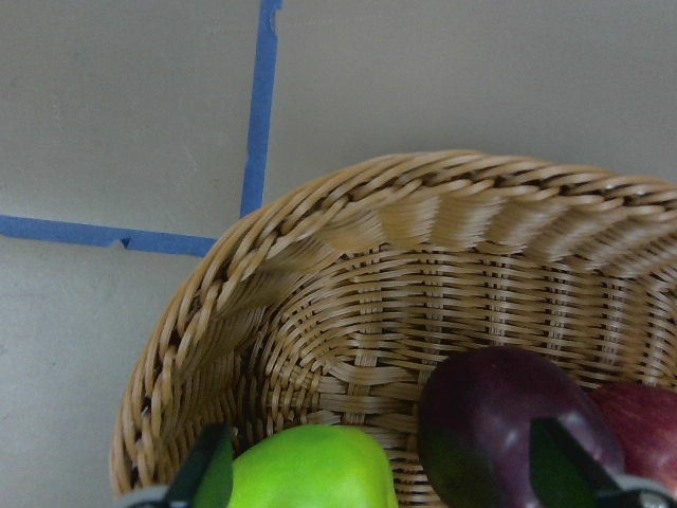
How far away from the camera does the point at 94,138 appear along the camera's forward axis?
23.2 cm

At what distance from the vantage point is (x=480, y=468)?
18.2 cm

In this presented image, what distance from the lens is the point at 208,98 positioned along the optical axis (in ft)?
0.78

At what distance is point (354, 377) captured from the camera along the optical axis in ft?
0.79

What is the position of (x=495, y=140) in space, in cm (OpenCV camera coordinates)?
(8.0, -5.9, 25.4)

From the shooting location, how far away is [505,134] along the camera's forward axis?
0.835 ft

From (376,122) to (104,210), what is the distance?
0.455 feet

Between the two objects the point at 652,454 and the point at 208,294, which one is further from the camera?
the point at 652,454

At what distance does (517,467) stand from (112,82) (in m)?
0.24

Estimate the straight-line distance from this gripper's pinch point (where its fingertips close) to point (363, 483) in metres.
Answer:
0.04

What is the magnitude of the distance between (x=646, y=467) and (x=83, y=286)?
25.8 centimetres

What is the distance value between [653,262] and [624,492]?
16.5 cm

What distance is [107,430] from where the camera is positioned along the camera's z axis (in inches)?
9.61

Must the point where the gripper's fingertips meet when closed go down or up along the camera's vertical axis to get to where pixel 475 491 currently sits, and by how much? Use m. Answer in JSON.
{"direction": "down", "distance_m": 0.031}

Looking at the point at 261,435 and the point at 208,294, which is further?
the point at 261,435

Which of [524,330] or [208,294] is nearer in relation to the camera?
[208,294]

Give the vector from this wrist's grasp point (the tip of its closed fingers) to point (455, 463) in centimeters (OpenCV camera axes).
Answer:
(3.3, 2.3, 3.0)

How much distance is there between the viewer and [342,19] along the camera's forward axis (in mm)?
241

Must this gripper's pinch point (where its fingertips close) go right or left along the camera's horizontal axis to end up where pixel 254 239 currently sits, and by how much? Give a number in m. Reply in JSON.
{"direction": "left", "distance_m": 0.042}

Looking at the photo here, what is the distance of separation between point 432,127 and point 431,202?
79 mm

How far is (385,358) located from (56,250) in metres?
0.17

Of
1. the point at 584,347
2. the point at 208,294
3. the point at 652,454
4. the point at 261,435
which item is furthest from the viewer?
the point at 584,347

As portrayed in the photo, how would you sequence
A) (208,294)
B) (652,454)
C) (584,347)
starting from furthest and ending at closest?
(584,347) → (652,454) → (208,294)

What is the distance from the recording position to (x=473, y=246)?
0.783ft

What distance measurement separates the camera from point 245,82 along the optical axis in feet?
0.78

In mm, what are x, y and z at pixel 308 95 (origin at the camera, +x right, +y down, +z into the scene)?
(-16, -78, 242)

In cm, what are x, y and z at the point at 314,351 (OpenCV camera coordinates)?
(-1.3, 4.7, 23.7)
